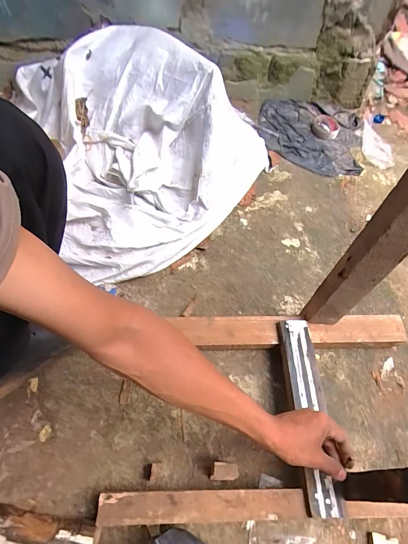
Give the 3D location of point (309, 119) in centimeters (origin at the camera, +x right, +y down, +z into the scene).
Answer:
(35.6, -51.5, 108.8)

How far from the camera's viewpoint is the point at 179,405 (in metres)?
0.39

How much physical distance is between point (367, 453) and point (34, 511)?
1.846ft

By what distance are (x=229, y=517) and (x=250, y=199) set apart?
2.240 ft

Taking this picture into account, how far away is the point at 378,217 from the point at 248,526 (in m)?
0.51

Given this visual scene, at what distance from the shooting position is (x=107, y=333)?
0.32 metres

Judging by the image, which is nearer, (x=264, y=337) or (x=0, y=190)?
(x=0, y=190)

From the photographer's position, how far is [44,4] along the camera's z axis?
83.1 centimetres

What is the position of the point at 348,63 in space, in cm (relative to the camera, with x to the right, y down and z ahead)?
(46.4, -66.8, 103.6)

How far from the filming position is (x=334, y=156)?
3.284 feet

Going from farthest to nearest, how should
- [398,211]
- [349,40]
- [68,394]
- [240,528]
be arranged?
[349,40]
[68,394]
[240,528]
[398,211]

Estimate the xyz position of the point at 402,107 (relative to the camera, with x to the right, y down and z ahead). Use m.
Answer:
(0.740, -0.613, 1.203)

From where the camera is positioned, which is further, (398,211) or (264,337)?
(264,337)

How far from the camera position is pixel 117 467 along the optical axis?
1.772 feet

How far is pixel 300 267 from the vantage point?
0.77m

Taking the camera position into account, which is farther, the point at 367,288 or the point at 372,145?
the point at 372,145

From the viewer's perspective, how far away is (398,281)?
78.2 cm

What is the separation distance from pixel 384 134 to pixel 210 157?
70.2 cm

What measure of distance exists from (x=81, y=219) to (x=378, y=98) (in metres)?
1.15

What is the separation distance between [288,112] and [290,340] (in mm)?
846

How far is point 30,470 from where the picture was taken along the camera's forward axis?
0.53 m

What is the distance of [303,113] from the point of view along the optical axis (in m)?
1.11

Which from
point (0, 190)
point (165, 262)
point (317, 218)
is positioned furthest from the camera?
point (317, 218)
